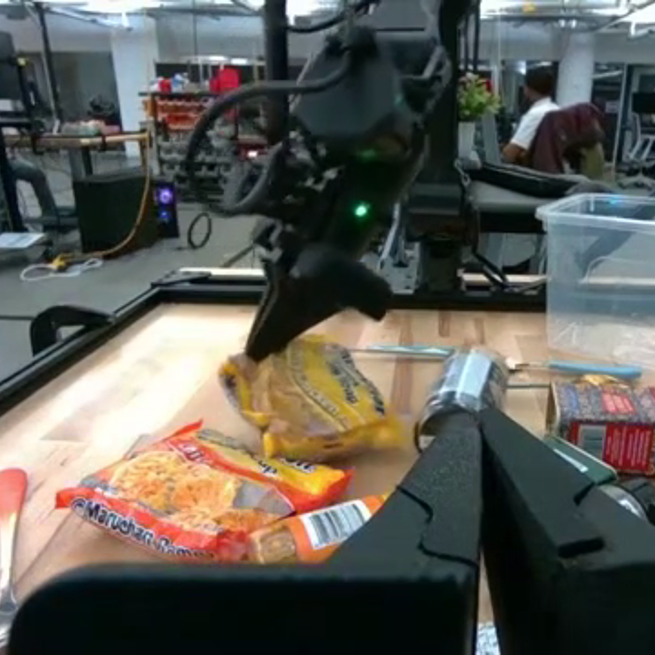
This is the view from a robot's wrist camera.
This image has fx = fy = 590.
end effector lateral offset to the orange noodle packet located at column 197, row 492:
Left 5.3 inches.
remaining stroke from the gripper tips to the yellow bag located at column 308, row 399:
11.1 inches.
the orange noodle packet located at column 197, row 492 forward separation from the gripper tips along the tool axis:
7.2 inches.
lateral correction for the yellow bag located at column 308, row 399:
Left.
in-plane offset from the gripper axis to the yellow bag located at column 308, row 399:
Left 3.5 inches; down 5.2 inches.
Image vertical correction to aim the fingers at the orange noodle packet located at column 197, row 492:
Down.
